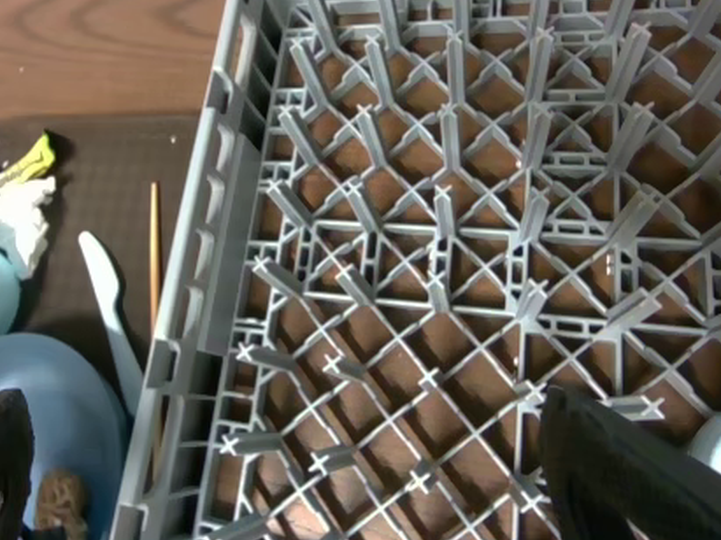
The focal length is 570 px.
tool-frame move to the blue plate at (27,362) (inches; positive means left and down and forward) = 8.2, 8.3, 11.3
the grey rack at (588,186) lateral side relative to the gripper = right
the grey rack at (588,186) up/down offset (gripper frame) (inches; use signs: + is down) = 2.5
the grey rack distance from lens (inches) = 15.0
